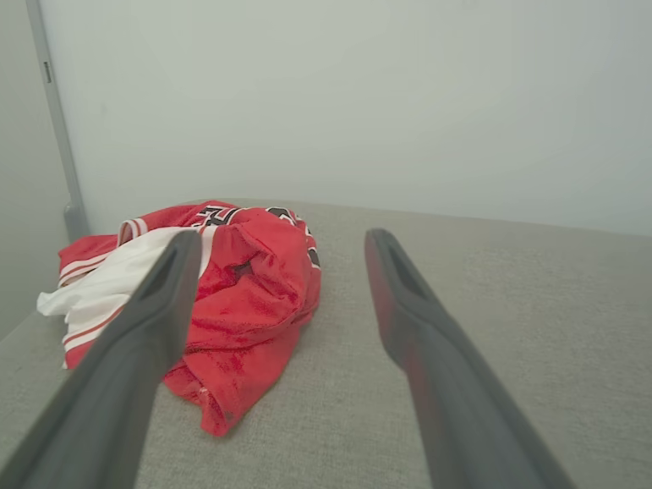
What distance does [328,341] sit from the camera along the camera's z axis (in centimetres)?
31.2

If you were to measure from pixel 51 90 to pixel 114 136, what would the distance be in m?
0.137

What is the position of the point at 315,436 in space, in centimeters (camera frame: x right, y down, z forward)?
(-0.7, 11.3, 25.2)

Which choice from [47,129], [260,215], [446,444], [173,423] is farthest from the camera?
[47,129]

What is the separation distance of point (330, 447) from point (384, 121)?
52.0 centimetres

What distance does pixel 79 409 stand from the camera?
0.059m

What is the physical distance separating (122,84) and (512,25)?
63.5cm

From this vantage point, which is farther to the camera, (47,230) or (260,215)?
(47,230)

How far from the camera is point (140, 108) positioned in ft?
2.323

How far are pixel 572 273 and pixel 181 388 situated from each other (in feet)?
1.175

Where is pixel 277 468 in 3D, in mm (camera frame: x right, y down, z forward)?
(-27, 125, 236)

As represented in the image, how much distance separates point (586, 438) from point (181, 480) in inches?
9.19

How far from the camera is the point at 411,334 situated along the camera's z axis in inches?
3.07

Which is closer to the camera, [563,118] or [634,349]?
[634,349]

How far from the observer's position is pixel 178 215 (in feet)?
1.285

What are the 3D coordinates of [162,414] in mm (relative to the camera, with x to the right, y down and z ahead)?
(-103, 107, 260)

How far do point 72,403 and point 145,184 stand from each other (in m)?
0.801

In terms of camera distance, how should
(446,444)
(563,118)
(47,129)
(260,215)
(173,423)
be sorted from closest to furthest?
1. (446,444)
2. (173,423)
3. (260,215)
4. (563,118)
5. (47,129)

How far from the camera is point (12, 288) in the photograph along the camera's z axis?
705 mm

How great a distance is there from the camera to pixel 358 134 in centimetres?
66.9

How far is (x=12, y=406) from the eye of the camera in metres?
0.266

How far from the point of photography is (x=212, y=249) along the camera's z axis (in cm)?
32.5

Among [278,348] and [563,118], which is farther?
[563,118]
